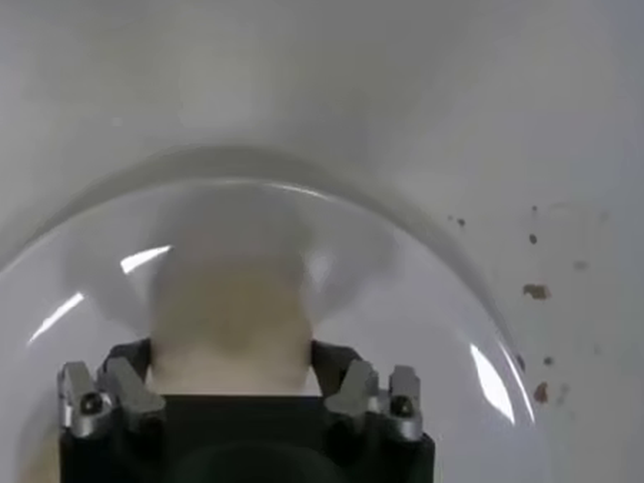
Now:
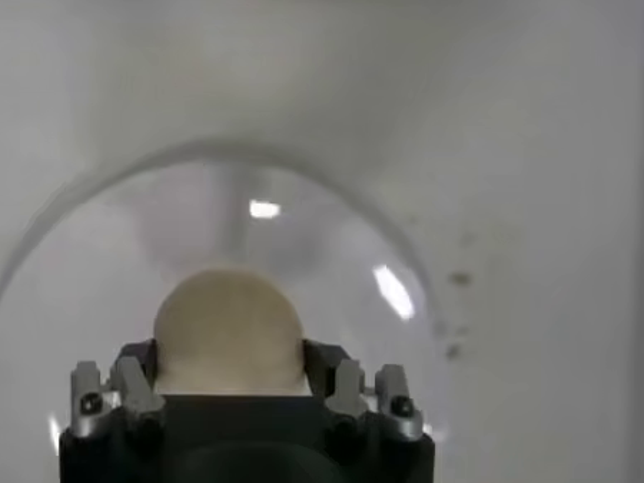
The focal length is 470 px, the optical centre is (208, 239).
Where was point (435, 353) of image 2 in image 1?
[518, 397]
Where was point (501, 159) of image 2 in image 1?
[564, 127]
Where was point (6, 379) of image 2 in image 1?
out of view
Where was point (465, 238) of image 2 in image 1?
[533, 238]
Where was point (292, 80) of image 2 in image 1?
[275, 61]
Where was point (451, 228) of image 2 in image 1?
[513, 227]
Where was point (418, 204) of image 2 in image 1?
[465, 201]
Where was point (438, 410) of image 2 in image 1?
[535, 475]
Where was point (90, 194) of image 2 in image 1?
[23, 250]
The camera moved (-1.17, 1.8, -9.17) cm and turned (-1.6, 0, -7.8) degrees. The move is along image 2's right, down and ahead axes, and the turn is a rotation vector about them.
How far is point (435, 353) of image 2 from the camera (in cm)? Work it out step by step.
Match in image 1: (518, 397)
Lens distortion: small
Without the rotation = (518, 397) rotated by (1.6, 0, 7.8) degrees = (492, 423)
Shift in y = 423 - 353 = 70 px
Pixels from centre = 423 - 239 = 184 px
Depth = (focal length · move down - pixels from centre · move ahead) / shift = (470 · 1.8 - 184 · (-9.17)) / 70 = (846 - (-1687.28)) / 70 = 2533.28 / 70 = 36.2 cm
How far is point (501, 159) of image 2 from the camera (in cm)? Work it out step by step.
Match in image 1: (564, 127)
Lens distortion: small
Without the rotation = (564, 127) rotated by (1.6, 0, 7.8) degrees = (579, 163)
Shift in x = 579 - 501 = 78 px
Pixels from centre = 579 - 208 = 371 px
Depth = (focal length · move right - pixels from centre · move ahead) / shift = (470 · (-1.17) - 371 · (-9.17)) / 78 = (-549.9 - (-3402.07)) / 78 = 2852.17 / 78 = 36.6 cm
